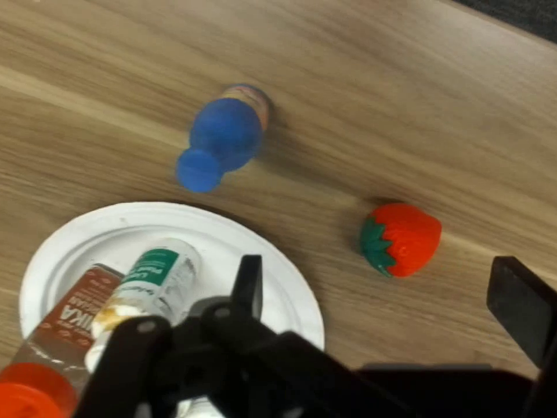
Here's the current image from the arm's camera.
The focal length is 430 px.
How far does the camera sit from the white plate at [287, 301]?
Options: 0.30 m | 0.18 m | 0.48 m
0.30 m
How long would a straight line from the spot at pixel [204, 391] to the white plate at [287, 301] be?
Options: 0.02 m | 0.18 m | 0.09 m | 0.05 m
0.18 m
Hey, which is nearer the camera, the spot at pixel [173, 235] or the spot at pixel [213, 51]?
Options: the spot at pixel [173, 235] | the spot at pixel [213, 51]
the spot at pixel [213, 51]
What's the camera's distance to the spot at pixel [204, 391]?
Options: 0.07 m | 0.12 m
0.12 m
